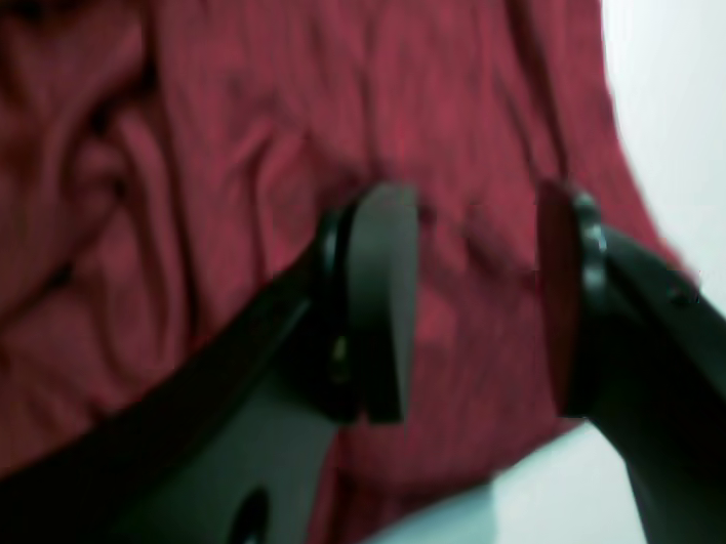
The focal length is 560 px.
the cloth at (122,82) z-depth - 176 millimeters
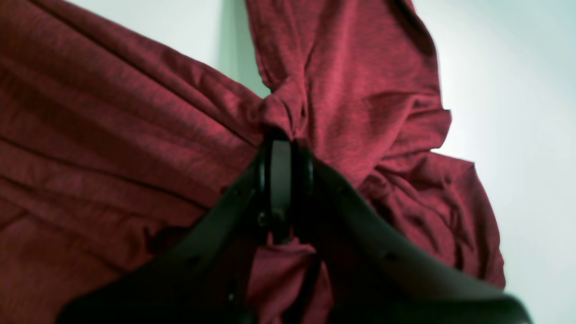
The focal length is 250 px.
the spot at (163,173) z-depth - 128 millimeters
